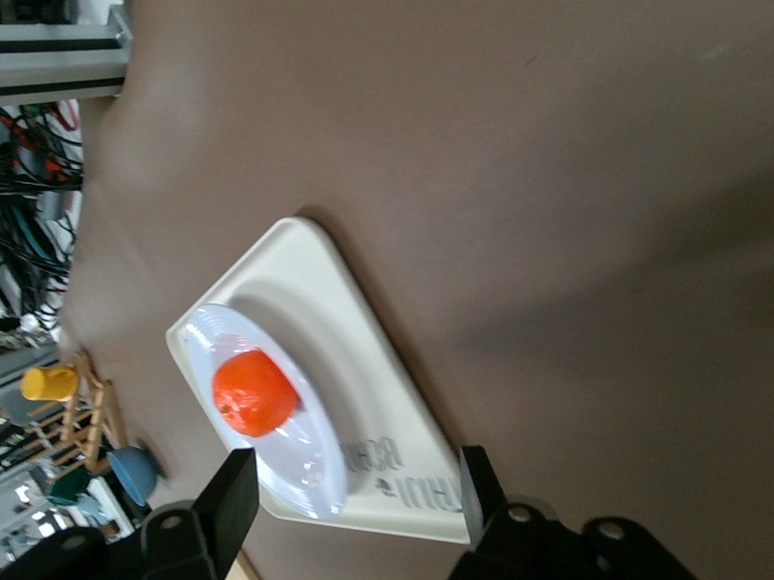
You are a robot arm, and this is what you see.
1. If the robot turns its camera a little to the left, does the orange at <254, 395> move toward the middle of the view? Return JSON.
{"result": "yes"}
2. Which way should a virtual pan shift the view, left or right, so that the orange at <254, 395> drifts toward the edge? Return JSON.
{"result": "right"}
